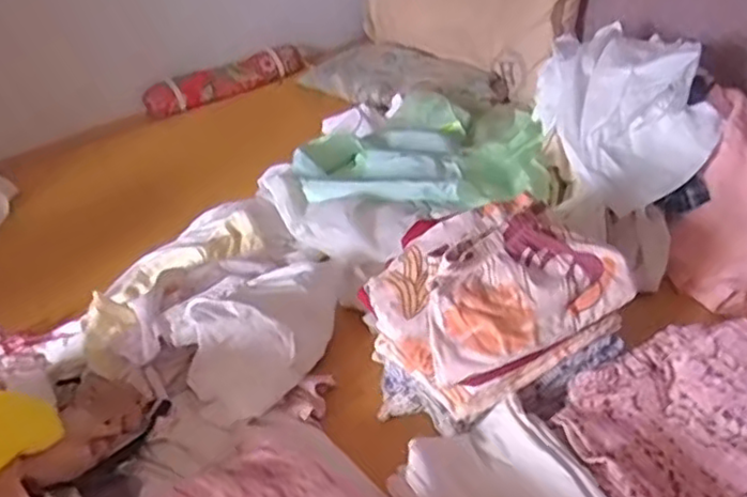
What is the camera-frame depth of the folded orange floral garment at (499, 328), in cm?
83.1
